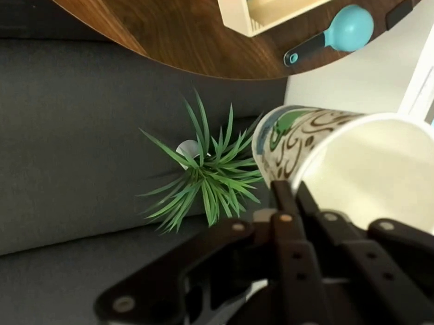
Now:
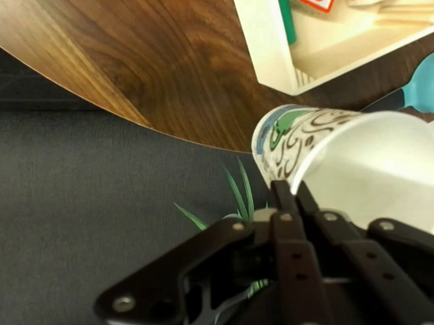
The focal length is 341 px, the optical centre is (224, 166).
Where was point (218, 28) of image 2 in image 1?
out of view
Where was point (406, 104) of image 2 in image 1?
[326, 44]
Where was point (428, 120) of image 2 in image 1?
[342, 56]
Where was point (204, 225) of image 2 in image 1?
[167, 147]
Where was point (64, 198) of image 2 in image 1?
[31, 125]
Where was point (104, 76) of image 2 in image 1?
[116, 18]
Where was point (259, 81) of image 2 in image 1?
[224, 24]
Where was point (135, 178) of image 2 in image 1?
[99, 106]
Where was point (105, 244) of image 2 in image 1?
[73, 168]
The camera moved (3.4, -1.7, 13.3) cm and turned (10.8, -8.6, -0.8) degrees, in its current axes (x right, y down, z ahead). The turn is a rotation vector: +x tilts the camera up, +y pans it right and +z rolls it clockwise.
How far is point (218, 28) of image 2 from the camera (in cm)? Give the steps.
Same point in image 1: out of view, so can't triangulate
Estimated depth ≈ 26.2 cm
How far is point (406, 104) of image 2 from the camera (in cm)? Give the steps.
Same point in image 1: (326, 44)
Lens distortion: small
Corrected for the turn = (326, 44) rotated by (-10.8, 8.6, 0.8) degrees = (380, 110)
Disparity in x = 380 − 406 = -26 px
Pixels from centre = 380 − 224 = 156 px
Depth = (focal length × move right − pixels from centre × move ahead) ÷ disparity = (341 × 3.4 − 156 × 13.3) ÷ (-26) = (1159.4 − 2074.8) ÷ (-26) = -915.4 ÷ (-26) = 35.2 cm
